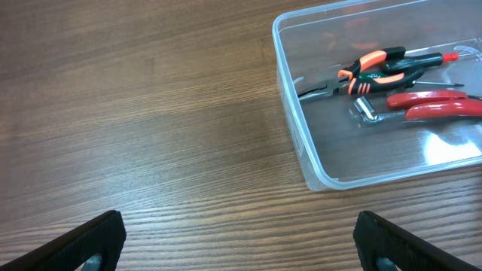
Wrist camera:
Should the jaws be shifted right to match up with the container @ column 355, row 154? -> yes
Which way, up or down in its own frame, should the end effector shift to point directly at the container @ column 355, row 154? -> down
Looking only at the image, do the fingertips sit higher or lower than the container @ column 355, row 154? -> lower
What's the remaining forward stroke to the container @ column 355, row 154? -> 18.2 cm
